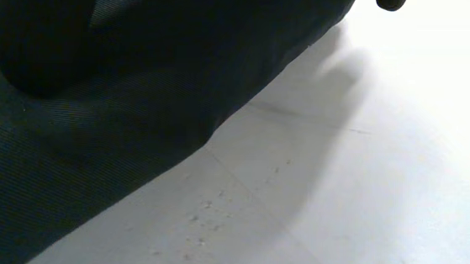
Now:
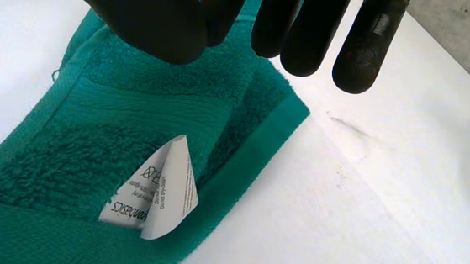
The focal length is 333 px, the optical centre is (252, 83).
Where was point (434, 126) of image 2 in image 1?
[446, 73]
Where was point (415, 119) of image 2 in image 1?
[410, 68]
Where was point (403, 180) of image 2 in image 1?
[382, 191]
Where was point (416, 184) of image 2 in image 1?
[411, 192]
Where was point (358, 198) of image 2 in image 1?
out of view
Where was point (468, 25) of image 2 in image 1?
out of view
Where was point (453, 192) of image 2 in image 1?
out of view
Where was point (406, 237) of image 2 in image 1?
out of view
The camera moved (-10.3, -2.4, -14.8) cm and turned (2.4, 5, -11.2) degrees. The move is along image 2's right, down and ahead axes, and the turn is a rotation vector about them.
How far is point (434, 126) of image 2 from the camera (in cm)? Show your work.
Match in image 1: (446, 73)
Lens distortion: small
Without the rotation = (446, 73) rotated by (-2.4, -5, 11.2) degrees = (406, 121)
Disparity in x = 406 - 434 = -28 px
Pixels from centre = 406 - 252 = 154 px
Depth = (focal length × move right - pixels from centre × move ahead) / disparity = (333 × (-10.3) - 154 × (-14.8)) / (-28) = (-3429.9 - (-2279.2)) / (-28) = -1150.7 / (-28) = 41.1 cm
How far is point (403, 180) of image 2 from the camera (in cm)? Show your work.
Match in image 1: (382, 191)
Lens distortion: small
Without the rotation = (382, 191) rotated by (-2.4, -5, 11.2) degrees = (327, 224)
Disparity in x = 327 - 403 = -76 px
Pixels from centre = 327 - 252 = 75 px
Depth = (focal length × move right - pixels from centre × move ahead) / disparity = (333 × (-10.3) - 75 × (-14.8)) / (-76) = (-3429.9 - (-1110)) / (-76) = -2319.9 / (-76) = 30.5 cm
